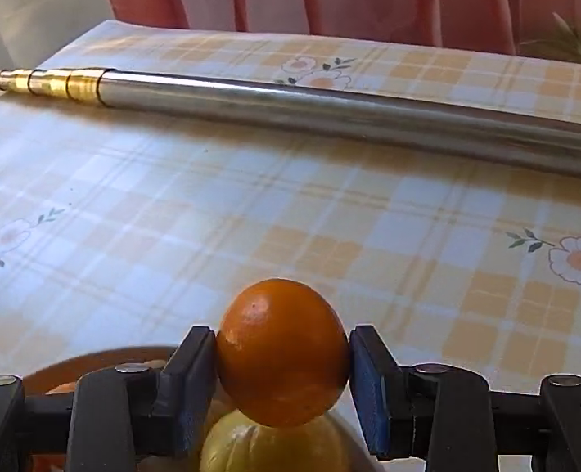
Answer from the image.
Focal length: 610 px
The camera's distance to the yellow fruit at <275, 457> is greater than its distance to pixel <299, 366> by 0.037m.
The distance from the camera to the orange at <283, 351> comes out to 0.130m.
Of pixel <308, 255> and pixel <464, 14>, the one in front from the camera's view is pixel <308, 255>.
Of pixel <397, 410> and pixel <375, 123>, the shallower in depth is pixel <397, 410>.
